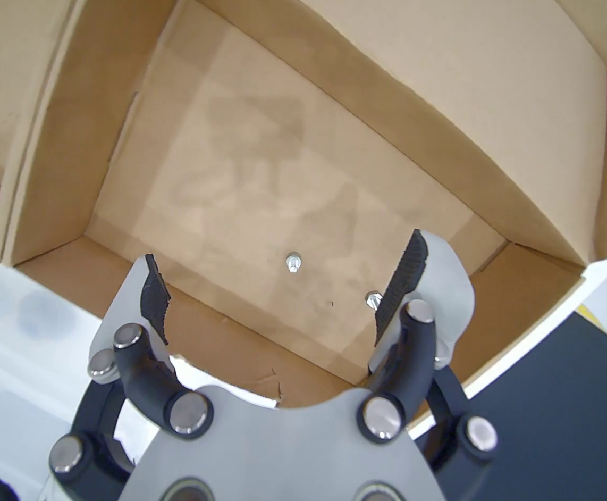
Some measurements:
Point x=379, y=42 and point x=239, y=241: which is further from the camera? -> point x=239, y=241
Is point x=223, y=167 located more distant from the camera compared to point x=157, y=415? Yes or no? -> yes
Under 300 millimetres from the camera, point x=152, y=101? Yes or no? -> yes
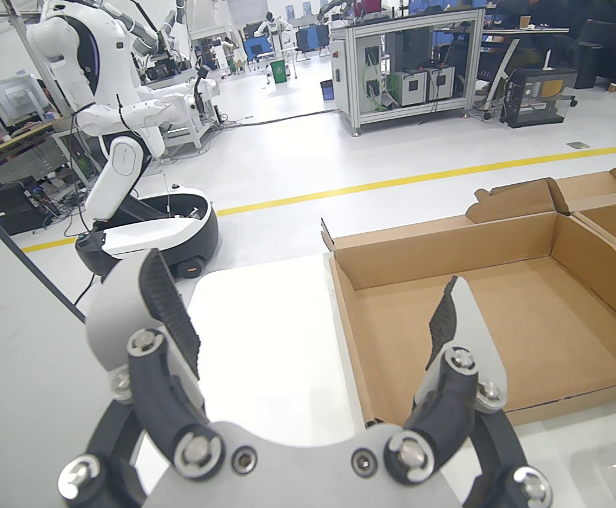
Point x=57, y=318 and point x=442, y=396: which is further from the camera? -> point x=57, y=318
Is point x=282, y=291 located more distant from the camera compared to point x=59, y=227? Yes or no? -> no
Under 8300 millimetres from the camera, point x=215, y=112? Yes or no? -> yes
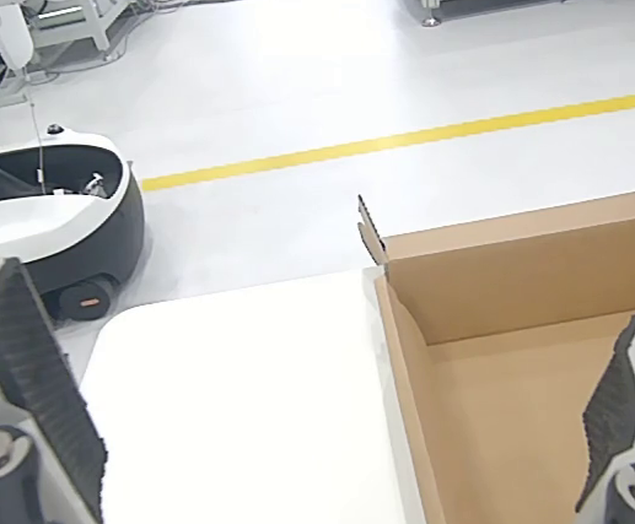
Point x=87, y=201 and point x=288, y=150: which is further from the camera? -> point x=288, y=150
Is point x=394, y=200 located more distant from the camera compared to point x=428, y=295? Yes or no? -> yes
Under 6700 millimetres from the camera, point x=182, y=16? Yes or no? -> yes
